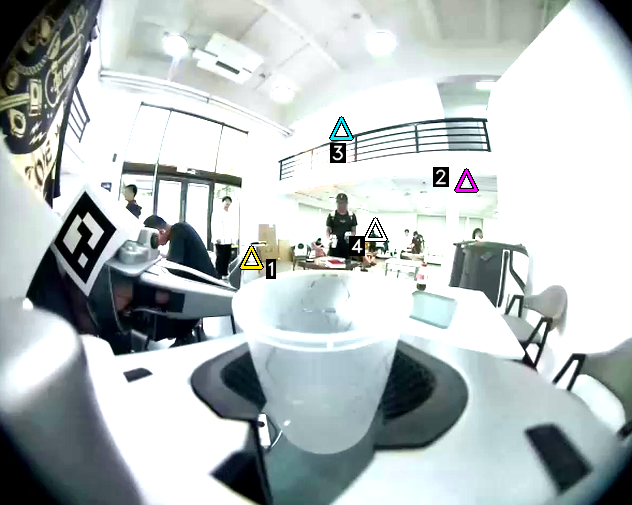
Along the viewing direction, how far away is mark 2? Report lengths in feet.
8.0 feet

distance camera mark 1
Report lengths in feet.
17.1 feet

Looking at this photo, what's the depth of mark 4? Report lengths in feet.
21.0 feet

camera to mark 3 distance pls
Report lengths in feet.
12.8 feet

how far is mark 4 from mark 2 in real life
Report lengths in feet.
13.4 feet

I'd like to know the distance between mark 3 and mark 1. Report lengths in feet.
15.8 feet

